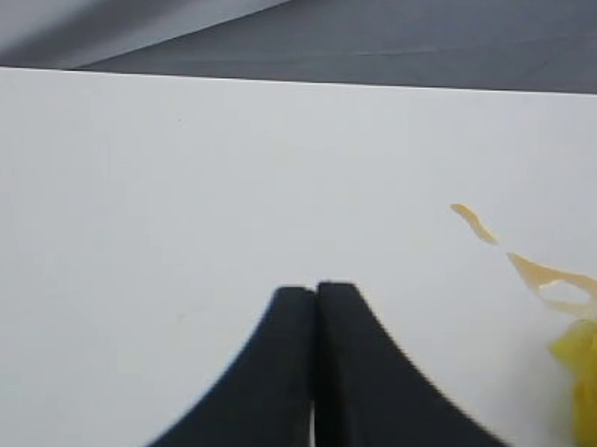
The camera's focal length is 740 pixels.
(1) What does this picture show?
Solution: A white surface with some light brown liquid-like marks and a yellow object at the right, with a dark gripper in the foreground and a grey area behind.
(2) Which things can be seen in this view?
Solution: A white surface, light brown marks, part of a yellow object, a dark gripper and a grey background.
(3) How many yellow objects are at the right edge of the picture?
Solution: There is one yellow object at the right edge.
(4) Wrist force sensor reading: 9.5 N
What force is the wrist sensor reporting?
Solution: 9.5 N
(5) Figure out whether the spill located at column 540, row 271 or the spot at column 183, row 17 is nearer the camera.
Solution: That's the spill located at column 540, row 271.
